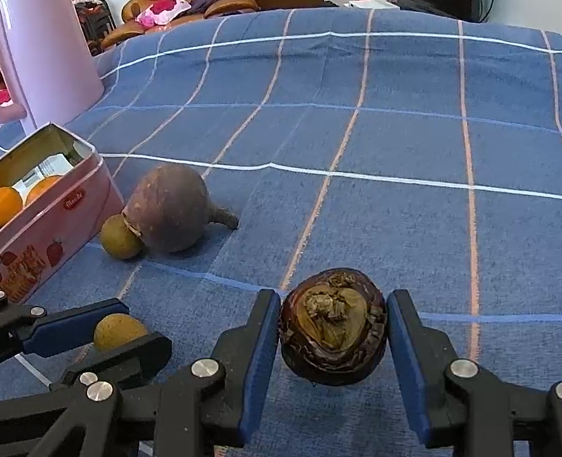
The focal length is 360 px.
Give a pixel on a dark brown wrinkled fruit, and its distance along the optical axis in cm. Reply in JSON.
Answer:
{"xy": [334, 326], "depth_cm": 10.7}

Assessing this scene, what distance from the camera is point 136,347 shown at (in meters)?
0.132

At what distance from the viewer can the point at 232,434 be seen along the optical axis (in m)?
0.066

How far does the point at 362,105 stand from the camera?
28.1 cm

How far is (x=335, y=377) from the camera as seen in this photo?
0.340 feet

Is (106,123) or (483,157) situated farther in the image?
(106,123)

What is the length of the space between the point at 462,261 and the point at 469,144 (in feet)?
0.357

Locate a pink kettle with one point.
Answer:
[34,44]

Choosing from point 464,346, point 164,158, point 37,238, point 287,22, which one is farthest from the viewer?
point 287,22

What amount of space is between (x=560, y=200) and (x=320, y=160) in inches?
6.29

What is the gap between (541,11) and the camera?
2.881ft

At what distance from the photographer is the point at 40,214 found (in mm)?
189

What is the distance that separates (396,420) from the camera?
115mm

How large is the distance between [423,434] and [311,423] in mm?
70

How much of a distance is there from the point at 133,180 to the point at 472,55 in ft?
0.993

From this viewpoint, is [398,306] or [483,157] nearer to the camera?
[398,306]

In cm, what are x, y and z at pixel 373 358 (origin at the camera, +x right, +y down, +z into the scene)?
(2.8, 4.1, 10.5)

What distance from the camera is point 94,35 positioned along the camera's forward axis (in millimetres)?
3079

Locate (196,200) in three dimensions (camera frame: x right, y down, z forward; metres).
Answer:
(-0.044, -0.014, 0.181)
